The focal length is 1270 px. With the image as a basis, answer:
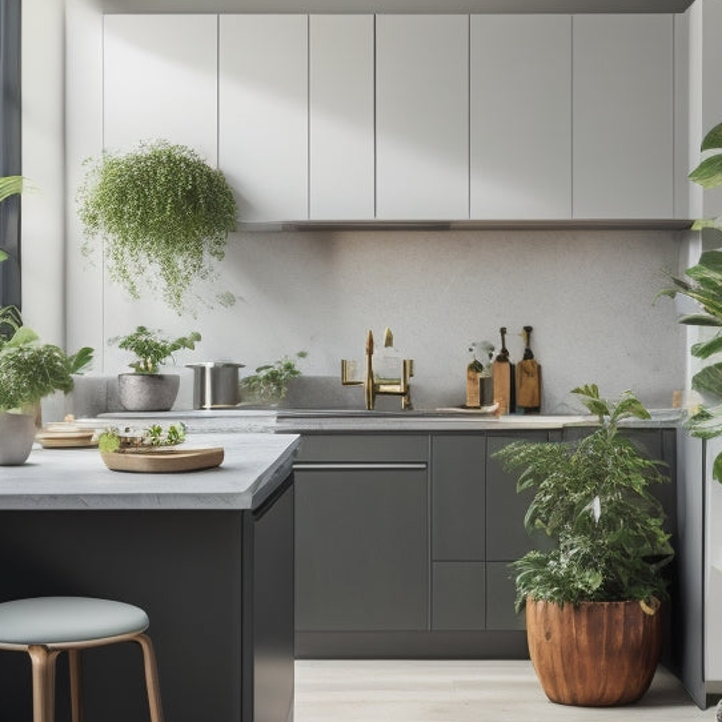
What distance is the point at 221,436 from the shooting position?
13.8 feet

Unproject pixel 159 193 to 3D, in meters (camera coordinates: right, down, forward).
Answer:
(-0.78, -0.65, 4.97)

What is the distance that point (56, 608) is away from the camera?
272 cm

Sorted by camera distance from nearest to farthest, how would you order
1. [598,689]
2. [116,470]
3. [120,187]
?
1. [116,470]
2. [598,689]
3. [120,187]

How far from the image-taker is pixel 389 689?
171 inches

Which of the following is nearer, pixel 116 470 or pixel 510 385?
pixel 116 470

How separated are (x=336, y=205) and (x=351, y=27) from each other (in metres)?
0.71

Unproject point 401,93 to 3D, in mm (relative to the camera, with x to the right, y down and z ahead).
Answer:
(162, -1061, 5086)

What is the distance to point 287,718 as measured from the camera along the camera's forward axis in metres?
3.71

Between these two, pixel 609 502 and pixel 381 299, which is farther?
pixel 381 299

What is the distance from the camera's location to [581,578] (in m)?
4.04

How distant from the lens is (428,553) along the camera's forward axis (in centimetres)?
474

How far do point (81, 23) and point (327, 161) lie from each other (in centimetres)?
118

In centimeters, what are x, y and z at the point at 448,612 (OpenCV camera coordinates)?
(33, 94, 475)

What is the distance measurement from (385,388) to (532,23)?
5.17 ft

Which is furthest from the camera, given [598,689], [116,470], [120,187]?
[120,187]

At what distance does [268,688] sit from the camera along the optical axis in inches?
129

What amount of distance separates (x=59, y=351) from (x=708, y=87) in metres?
2.71

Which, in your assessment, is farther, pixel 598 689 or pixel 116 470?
pixel 598 689

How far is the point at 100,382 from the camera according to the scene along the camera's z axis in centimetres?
537

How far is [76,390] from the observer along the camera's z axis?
5167mm

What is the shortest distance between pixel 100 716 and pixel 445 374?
8.89ft

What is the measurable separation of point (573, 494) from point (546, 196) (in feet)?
4.66
